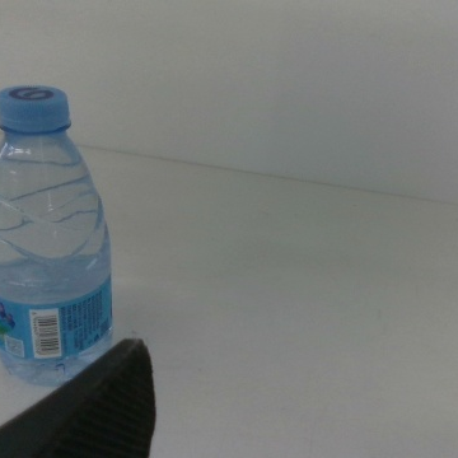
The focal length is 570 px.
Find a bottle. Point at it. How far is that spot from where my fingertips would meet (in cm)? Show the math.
Where the fingertips would meet: at (326, 386), depth ≈ 11.9 cm
Bottle: at (42, 228), depth ≈ 28.9 cm
Ahead = object depth - fingertip depth = 28.9 - 11.9 = 17.0 cm
Right of the fingertips ≈ -13.2 cm
Down from the fingertips ≈ -3.4 cm
Distance = √(ahead² + right² + down²) = √(17.0² + (-13.2)² + (-3.4)²) = 21.8 cm
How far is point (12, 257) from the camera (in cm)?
29.3
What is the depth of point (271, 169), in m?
0.648
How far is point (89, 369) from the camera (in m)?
0.102
